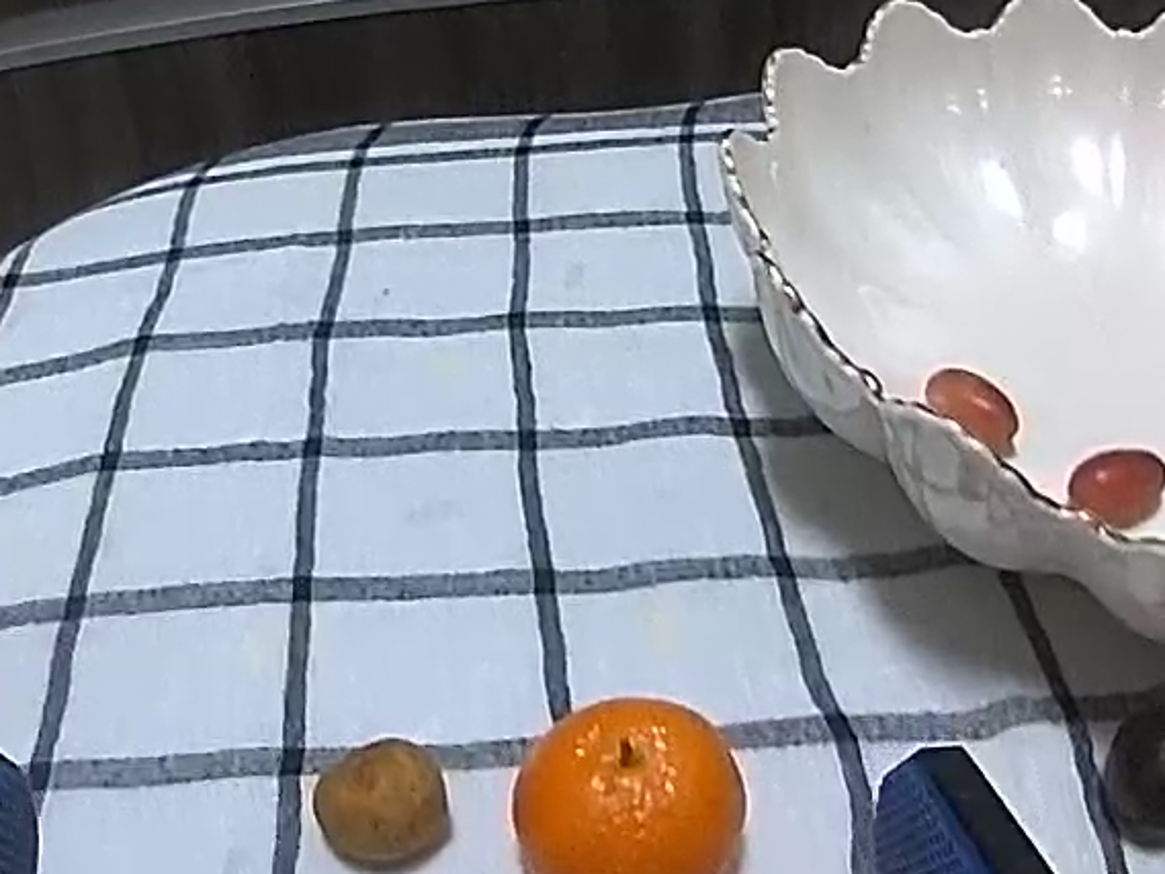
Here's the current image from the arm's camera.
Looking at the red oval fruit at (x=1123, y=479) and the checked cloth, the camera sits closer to the red oval fruit.
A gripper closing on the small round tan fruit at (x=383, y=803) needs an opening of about 1.1 inches.
